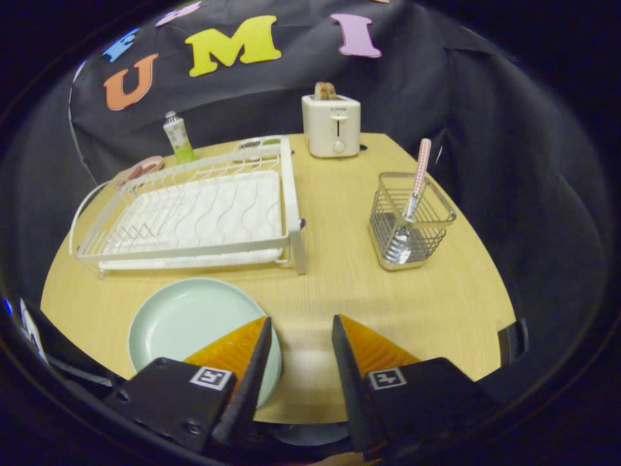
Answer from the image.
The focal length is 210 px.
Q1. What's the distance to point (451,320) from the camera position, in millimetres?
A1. 189 mm

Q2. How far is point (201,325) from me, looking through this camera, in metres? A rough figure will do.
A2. 0.19 m

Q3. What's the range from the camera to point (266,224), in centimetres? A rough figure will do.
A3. 31 cm

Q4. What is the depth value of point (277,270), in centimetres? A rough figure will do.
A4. 26 cm

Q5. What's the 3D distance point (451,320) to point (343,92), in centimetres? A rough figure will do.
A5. 83 cm

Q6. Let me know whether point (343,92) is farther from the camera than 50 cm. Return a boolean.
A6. True

